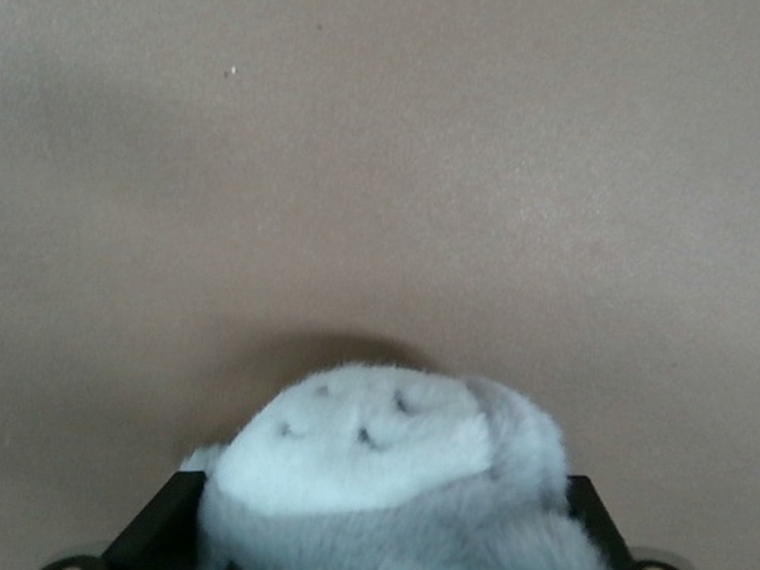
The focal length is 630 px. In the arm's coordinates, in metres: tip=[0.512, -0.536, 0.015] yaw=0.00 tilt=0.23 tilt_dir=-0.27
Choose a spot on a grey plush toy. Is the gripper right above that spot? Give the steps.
Grey plush toy: at (386, 530)
Going straight down, the gripper lands at: (382, 513)
Offset right in the picture ≈ -0.005 m
Offset up in the picture ≈ 0.021 m (measured parallel to the ground, though from here the point appears below the landing spot)
Picture right, in the arm's axes = (cos(yaw), sin(yaw)) = (cos(0.00), sin(0.00)) = (1.000, 0.000)
Picture up, in the arm's axes = (-sin(yaw), cos(yaw)) = (0.000, 1.000)
Move = offset right × picture right + offset up × picture up = -0.005 × (1.000, 0.000) + 0.021 × (0.000, 1.000) = (-0.005, 0.021) m
Goal = tip + move = (0.512, -0.536) + (-0.005, 0.021) = (0.507, -0.515) m
Distance to move = √((-0.005)² + 0.021²) = 0.022 m
Lined up (within 0.02 m)? 0.022 ≥ 0.02, so no
